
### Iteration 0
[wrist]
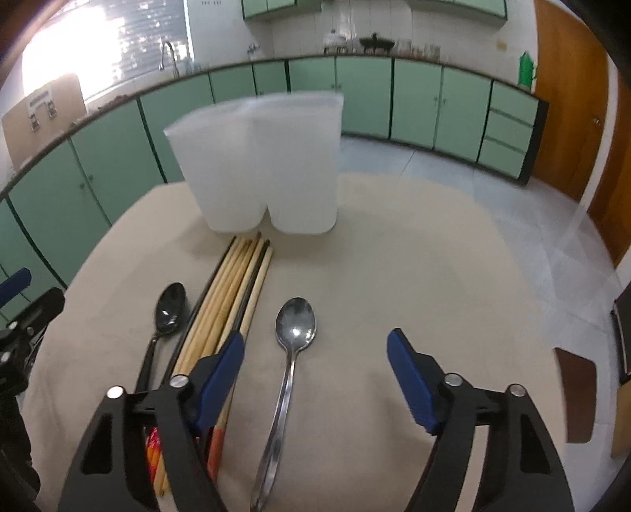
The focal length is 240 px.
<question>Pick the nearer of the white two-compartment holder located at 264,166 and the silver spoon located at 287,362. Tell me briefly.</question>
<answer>The closer one is the silver spoon.</answer>
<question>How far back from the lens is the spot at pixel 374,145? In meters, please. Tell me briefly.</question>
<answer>It's roughly 1.709 metres from the lens.</answer>
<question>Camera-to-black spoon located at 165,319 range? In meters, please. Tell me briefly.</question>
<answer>Its depth is about 0.161 metres.</answer>
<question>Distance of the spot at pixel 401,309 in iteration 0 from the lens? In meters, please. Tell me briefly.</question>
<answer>I'd estimate 0.168 metres.</answer>

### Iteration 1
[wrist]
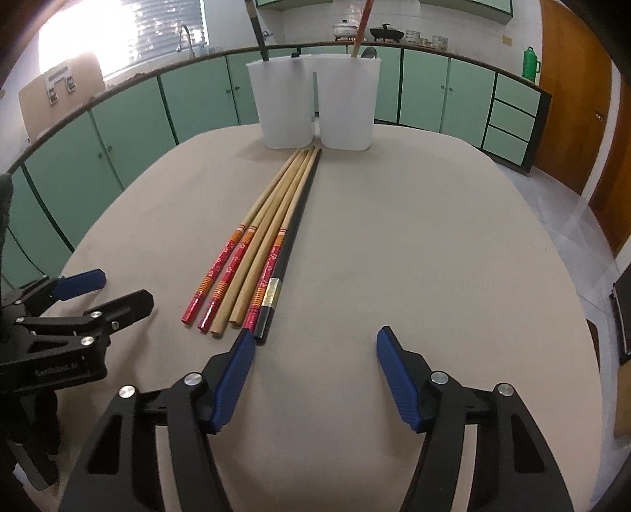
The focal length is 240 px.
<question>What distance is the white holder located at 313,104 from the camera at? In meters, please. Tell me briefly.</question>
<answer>Its depth is about 0.240 metres.</answer>
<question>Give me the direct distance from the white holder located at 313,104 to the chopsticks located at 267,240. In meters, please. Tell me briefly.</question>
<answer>I get 0.191 metres.</answer>
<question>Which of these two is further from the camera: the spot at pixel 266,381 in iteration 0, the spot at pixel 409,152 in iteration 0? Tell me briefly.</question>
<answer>The spot at pixel 409,152 in iteration 0 is deeper.</answer>

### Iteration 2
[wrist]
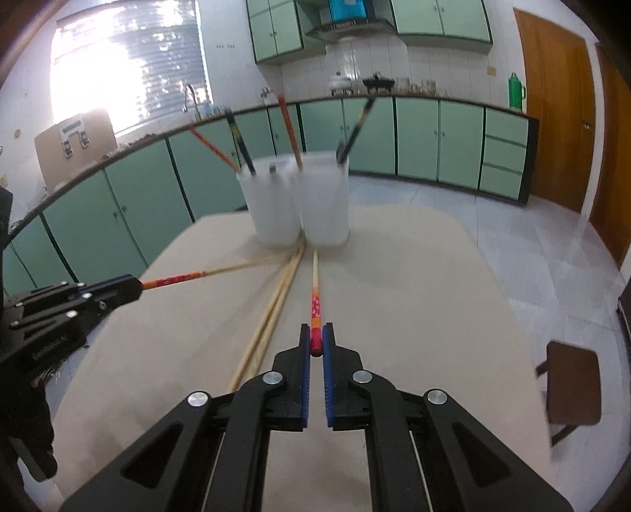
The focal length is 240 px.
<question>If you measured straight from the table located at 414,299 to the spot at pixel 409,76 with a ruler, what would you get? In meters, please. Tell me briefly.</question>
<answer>approx 2.472 metres</answer>
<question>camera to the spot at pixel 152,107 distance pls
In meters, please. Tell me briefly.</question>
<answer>The depth is 1.259 metres.</answer>
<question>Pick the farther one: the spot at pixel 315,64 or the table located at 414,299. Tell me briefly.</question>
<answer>My answer is the spot at pixel 315,64.</answer>

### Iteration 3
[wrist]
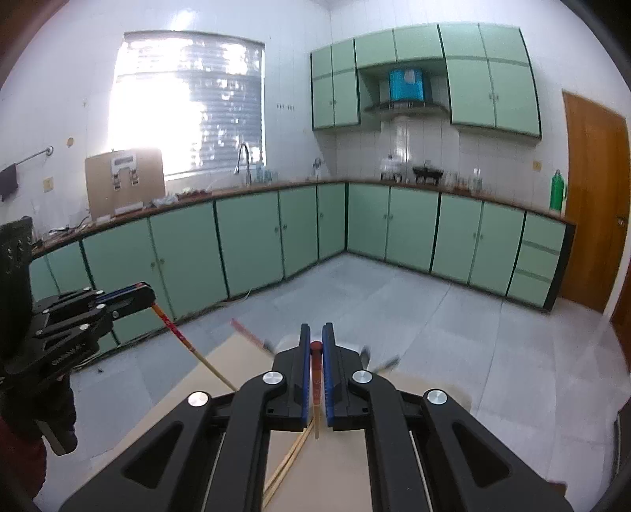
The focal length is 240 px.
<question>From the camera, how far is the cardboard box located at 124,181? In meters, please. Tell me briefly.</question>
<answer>Roughly 1.036 metres.</answer>
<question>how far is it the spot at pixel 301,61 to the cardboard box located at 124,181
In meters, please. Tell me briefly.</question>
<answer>About 2.262 metres, straight-line.</answer>

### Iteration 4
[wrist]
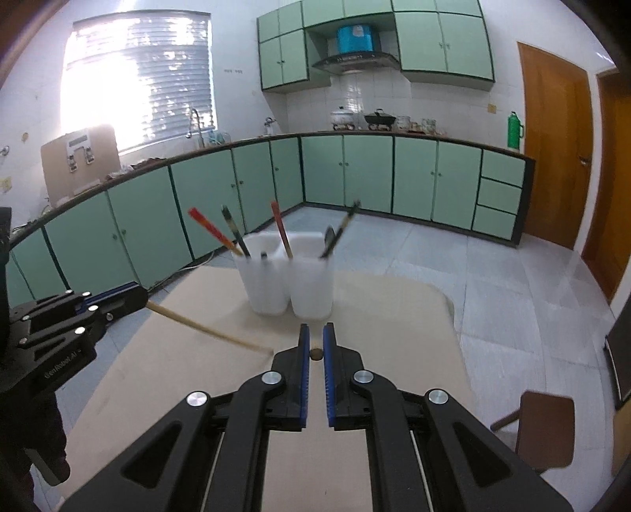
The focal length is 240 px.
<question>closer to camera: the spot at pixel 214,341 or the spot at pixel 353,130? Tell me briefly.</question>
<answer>Looks like the spot at pixel 214,341.</answer>
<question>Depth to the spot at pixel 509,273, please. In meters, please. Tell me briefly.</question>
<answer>I'd say 1.249 metres.</answer>
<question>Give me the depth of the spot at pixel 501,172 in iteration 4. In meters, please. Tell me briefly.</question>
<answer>It's roughly 1.314 metres from the lens.</answer>
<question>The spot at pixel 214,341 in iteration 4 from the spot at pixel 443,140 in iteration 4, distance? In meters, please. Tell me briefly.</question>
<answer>approx 1.923 metres</answer>
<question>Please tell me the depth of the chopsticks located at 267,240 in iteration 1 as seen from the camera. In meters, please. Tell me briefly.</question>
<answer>Maybe 0.167 metres.</answer>
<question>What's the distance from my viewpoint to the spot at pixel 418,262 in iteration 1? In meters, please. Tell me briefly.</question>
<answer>Somewhere near 0.151 metres.</answer>
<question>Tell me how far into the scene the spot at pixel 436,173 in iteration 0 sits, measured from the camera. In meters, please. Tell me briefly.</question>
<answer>1.359 metres from the camera.</answer>
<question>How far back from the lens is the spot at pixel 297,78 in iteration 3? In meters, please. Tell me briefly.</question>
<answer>About 2.032 metres from the camera.</answer>
